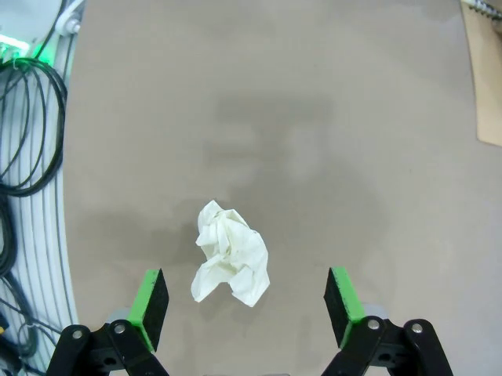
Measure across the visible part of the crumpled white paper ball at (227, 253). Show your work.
Actual span ≈ 4.3 cm
Endpoints: (202, 251), (268, 257)
Span in the image = √((268 - 202)² + (257 - 251)²) = 66 px
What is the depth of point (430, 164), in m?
0.19
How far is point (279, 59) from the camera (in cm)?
18.6
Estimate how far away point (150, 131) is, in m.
0.19
